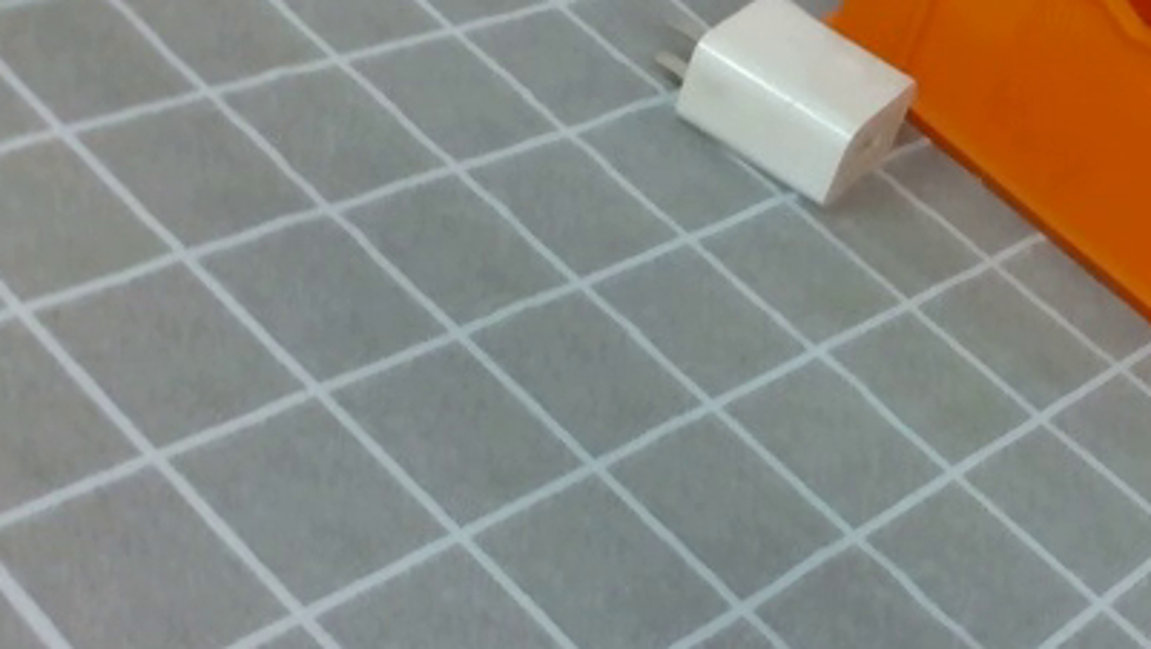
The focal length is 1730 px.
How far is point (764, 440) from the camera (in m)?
0.412
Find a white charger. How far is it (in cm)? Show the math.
Pixel: (790, 93)
Edges: (702, 37), (884, 157)
Apparent size = sqrt((884 - 702)^2 + (157 - 37)^2) = 218 px
Real size ≈ 6.2 cm
Distance from the camera = focal length * real size / apparent size = 1730 * 6.2 / 218 = 49.2 cm
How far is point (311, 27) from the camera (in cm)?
46.2
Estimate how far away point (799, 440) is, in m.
0.416
